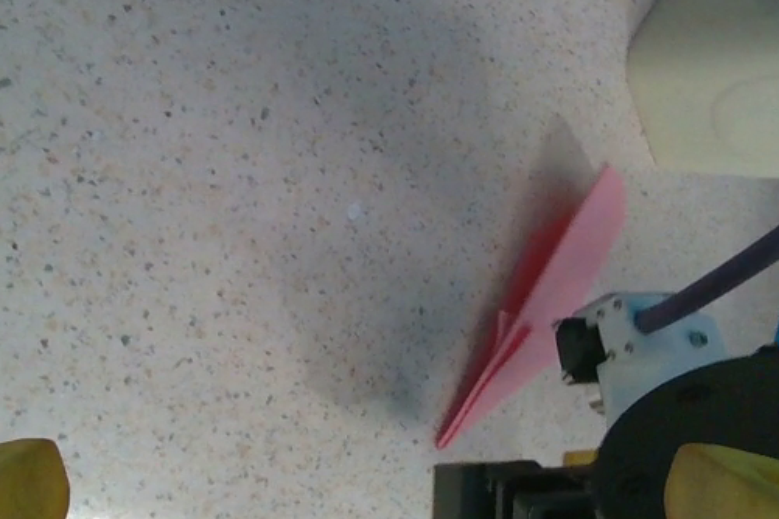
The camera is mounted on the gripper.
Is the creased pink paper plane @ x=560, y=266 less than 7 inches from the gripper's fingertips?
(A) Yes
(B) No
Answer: (B) No
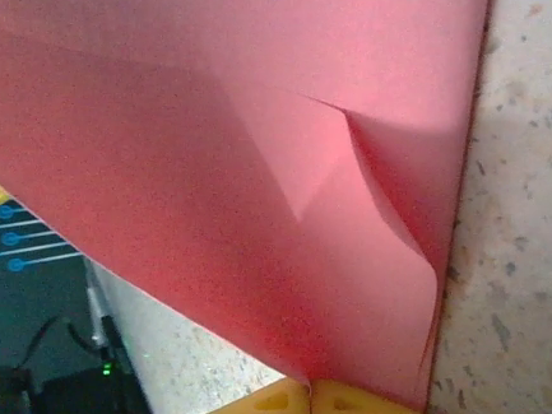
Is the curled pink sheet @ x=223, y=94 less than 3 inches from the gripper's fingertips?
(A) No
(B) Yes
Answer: (B) Yes
